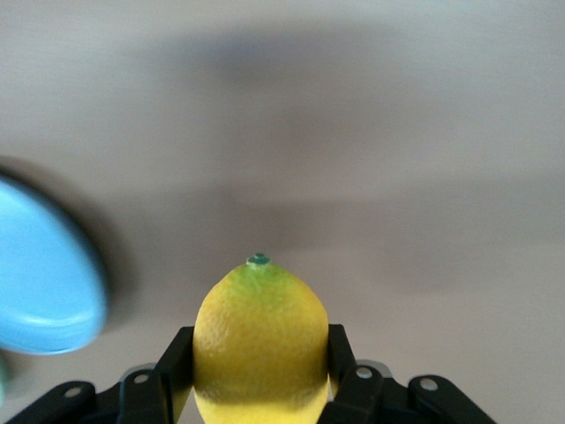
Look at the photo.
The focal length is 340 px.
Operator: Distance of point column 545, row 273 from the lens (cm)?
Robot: 23.8 cm
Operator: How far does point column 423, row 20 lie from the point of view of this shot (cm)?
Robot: 18.4 cm
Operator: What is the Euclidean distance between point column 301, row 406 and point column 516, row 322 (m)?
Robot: 0.216 m
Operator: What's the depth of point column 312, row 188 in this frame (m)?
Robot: 0.240 m
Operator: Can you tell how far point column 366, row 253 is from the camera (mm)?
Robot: 256 mm
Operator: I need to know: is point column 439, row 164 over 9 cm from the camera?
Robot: yes
